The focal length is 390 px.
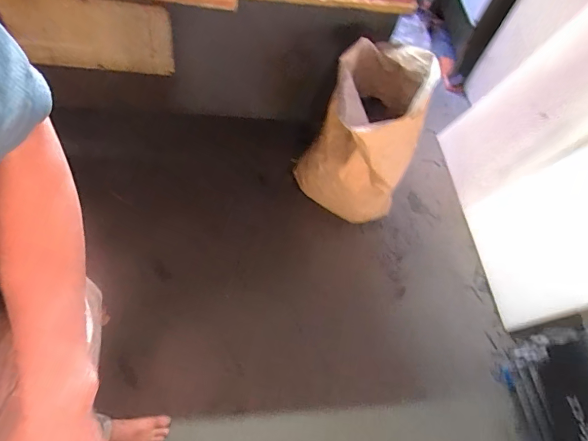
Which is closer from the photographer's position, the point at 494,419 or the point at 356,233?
the point at 494,419

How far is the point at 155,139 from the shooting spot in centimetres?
159.5

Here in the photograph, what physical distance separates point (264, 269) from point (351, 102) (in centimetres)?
69.5

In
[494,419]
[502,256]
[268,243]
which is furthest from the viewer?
[502,256]

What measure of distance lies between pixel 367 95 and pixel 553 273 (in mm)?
1128

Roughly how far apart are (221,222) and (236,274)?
24.2cm

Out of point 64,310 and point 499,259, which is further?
point 499,259

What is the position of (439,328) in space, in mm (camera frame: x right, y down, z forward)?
(519, 385, 1398)

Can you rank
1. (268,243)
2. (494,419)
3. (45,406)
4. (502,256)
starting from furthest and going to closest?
(502,256) > (268,243) > (494,419) > (45,406)

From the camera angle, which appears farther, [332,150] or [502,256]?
[502,256]

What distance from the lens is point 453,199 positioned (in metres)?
1.752

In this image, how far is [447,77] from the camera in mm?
2305

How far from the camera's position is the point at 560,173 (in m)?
1.469

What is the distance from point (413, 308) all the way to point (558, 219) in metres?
0.732

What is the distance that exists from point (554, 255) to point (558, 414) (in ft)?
2.562

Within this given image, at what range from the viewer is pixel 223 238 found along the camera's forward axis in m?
1.578

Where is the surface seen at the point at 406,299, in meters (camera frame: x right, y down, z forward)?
(0.415, 0.293, 1.448)

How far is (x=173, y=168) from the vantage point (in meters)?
1.625

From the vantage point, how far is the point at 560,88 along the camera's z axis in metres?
1.418

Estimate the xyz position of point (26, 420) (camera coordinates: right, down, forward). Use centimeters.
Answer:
(-19.9, 14.9, 29.2)

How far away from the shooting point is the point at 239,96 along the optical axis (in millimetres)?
1497

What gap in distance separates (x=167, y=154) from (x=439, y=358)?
4.238 ft

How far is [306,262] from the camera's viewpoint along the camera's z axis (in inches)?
58.97
